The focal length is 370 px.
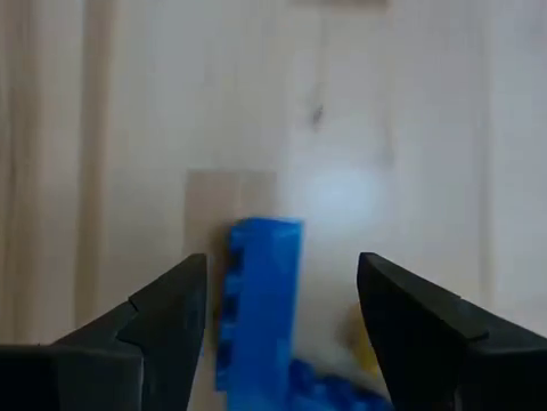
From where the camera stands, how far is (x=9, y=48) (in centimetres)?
14.6

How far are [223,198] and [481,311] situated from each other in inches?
4.09

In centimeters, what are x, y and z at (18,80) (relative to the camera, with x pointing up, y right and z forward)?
(5.2, -10.6, 14.5)

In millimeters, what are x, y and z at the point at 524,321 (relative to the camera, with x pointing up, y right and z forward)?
(-50, 108, 166)

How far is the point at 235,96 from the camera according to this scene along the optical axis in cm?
15.6

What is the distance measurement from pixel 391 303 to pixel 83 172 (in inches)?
5.00

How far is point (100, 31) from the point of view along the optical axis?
151mm

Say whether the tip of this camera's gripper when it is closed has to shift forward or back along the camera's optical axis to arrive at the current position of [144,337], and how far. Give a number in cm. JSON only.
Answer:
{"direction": "back", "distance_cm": 4.9}

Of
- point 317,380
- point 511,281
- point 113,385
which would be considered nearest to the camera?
point 113,385

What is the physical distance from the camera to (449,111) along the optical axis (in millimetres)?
167

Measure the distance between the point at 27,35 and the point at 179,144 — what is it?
0.079 m

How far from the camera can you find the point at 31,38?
147mm

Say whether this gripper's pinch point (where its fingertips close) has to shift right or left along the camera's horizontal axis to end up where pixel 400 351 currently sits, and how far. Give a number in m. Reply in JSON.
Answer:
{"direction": "right", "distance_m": 0.025}

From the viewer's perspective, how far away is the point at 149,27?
0.502 ft

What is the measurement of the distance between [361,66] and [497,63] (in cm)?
6.2

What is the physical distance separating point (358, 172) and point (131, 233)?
0.099 metres

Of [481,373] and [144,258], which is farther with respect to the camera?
[144,258]

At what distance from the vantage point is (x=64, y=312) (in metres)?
0.143

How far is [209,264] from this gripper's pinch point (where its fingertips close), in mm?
50

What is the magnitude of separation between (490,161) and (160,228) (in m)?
0.146

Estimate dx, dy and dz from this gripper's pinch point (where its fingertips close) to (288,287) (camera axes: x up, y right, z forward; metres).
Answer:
(-0.008, 0.002, 0.013)

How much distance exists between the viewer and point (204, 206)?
152mm

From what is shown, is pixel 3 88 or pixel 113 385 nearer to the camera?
pixel 113 385

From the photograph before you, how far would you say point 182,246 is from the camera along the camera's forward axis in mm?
150

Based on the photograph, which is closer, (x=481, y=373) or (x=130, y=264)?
(x=481, y=373)

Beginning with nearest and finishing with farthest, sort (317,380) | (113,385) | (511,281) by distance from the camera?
1. (113,385)
2. (317,380)
3. (511,281)

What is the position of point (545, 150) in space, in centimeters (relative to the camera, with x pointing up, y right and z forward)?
(2.5, 12.1, 17.2)
